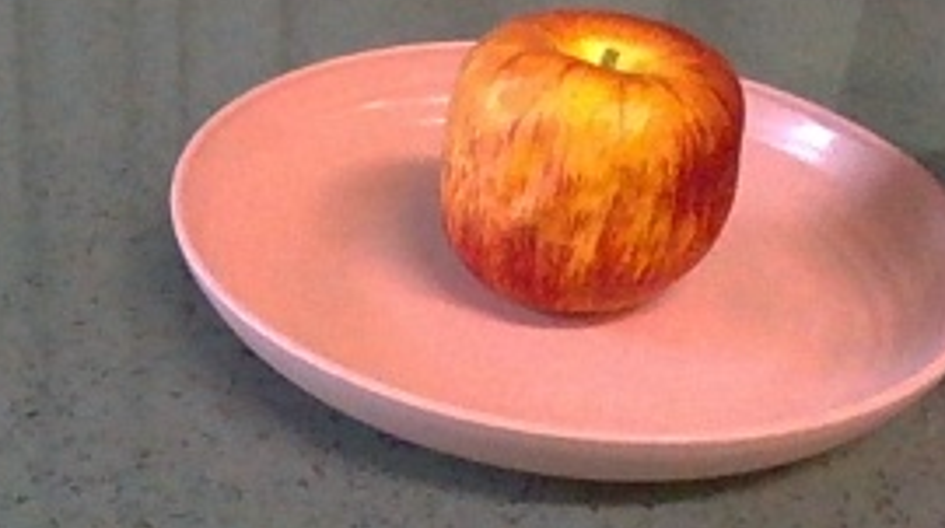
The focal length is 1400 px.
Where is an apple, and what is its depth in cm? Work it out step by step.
Location: (593, 127)
Endpoints: (578, 312), (605, 12)
Span in the image = sqrt((605 - 578)^2 + (312 - 12)^2) = 301 px
Physical span ≈ 7.0 cm
Distance = focal length * physical span / span in the image = 1400 * 7.0 / 301 = 32.6 cm
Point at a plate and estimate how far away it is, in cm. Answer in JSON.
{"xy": [841, 291], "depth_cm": 34.3}
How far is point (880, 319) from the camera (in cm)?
32.9
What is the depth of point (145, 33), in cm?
51.4
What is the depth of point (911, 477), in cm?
28.9
